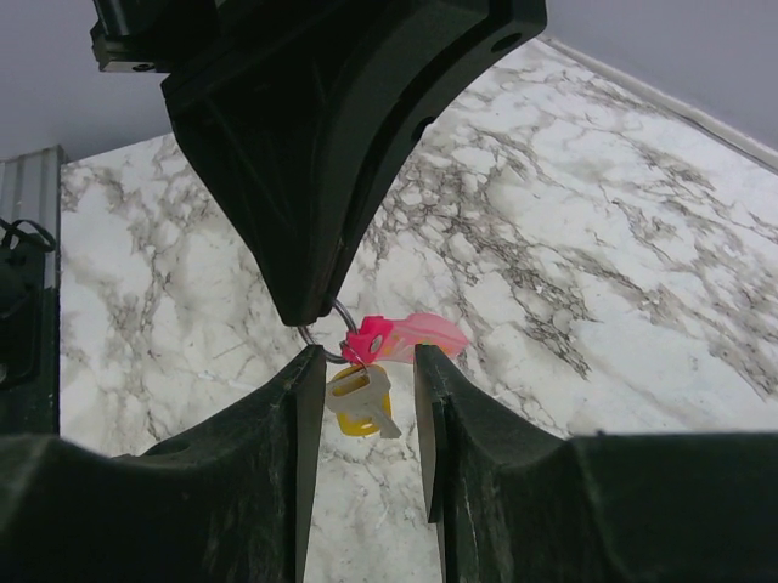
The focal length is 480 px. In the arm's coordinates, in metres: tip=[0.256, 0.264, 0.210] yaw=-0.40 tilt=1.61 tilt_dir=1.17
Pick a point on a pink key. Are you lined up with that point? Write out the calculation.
Pink key: at (382, 339)
Spot straight below the gripper: (377, 403)
Gap right in the image: about 0.002 m
Gap up in the image: about 0.017 m
Image right, in the arm's axes = (cos(yaw), sin(yaw)) = (cos(-0.40), sin(-0.40)) = (0.921, -0.389)
Image up, in the arm's axes = (-sin(yaw), cos(yaw)) = (0.389, 0.921)
Move = gap right * image right + gap up * image up = 0.002 * (0.921, -0.389) + 0.017 * (0.389, 0.921) = (0.008, 0.015) m
Goal = tip + move = (0.256, 0.264) + (0.008, 0.015) = (0.264, 0.279) m
Length of the move = sqrt(0.008^2 + 0.015^2) = 0.017 m
Lined up (within 0.02 m)? 0.017 < 0.02, so yes
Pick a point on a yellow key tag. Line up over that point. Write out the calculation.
Yellow key tag: at (358, 400)
Spot straight below the gripper: (377, 403)
Gap right in the image: about -0.008 m
Gap up in the image: about 0.003 m
Image right, in the arm's axes = (cos(yaw), sin(yaw)) = (cos(-0.40), sin(-0.40)) = (0.921, -0.389)
Image up, in the arm's axes = (-sin(yaw), cos(yaw)) = (0.389, 0.921)
Move = gap right * image right + gap up * image up = -0.008 * (0.921, -0.389) + 0.003 * (0.389, 0.921) = (-0.006, 0.006) m
Goal = tip + move = (0.256, 0.264) + (-0.006, 0.006) = (0.250, 0.270) m
Length of the move = sqrt((-0.006)^2 + 0.006^2) = 0.008 m
Lined up before moving (within 0.02 m)? 0.008 < 0.02, so yes
